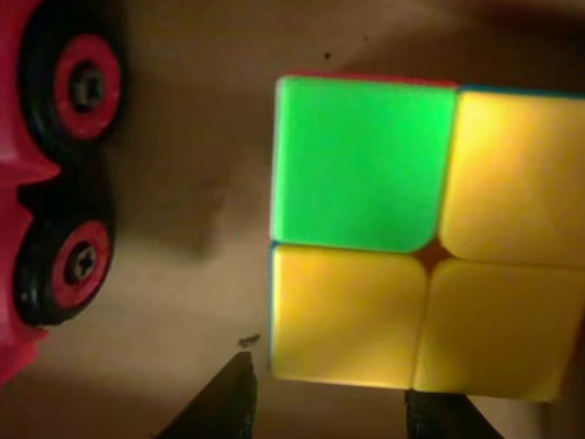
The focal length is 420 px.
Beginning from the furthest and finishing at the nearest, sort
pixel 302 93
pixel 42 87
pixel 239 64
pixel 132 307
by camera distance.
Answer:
pixel 132 307
pixel 239 64
pixel 42 87
pixel 302 93

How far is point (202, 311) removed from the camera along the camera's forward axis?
0.129m

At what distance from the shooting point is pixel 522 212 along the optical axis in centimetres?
6.3

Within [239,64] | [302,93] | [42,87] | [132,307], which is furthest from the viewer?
[132,307]

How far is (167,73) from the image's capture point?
0.110 m

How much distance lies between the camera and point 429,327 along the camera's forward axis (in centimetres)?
7.0

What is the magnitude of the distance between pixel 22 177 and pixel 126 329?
6.2cm

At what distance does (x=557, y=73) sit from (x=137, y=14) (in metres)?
0.105

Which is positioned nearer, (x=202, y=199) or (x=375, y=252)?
(x=375, y=252)

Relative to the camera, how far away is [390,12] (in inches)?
3.89

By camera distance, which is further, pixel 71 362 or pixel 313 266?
pixel 71 362

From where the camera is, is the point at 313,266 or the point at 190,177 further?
the point at 190,177

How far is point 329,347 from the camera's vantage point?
74 mm

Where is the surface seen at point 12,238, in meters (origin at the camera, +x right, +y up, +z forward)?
(-0.059, -0.004, 0.092)

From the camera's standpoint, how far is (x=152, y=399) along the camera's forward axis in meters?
0.141

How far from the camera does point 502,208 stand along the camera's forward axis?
0.063 metres

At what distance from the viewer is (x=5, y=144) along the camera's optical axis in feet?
0.271

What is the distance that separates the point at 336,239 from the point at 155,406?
10.8 cm

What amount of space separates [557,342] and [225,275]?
3.38 inches

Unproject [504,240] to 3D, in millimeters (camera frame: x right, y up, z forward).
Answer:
(34, -3, 65)

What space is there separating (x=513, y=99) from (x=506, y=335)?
0.128ft

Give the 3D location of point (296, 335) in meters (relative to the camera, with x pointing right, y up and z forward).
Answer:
(0.001, -0.021, 0.074)
